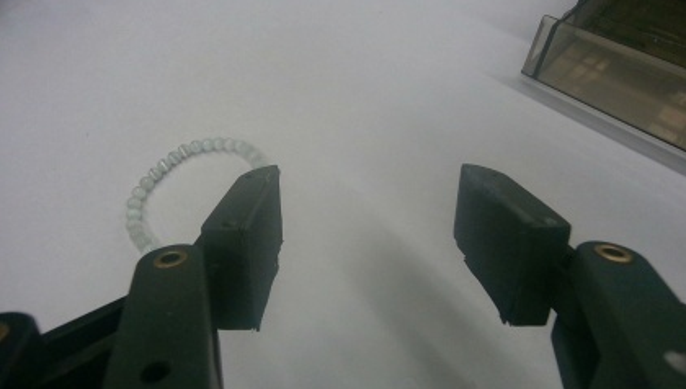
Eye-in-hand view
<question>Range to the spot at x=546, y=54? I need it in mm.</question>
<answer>159 millimetres</answer>
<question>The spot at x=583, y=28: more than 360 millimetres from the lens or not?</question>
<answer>no</answer>
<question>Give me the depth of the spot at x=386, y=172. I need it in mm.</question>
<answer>154 millimetres</answer>
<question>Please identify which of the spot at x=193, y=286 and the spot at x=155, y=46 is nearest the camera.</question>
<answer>the spot at x=193, y=286</answer>
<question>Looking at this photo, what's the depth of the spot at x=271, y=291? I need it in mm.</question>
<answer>130 millimetres</answer>
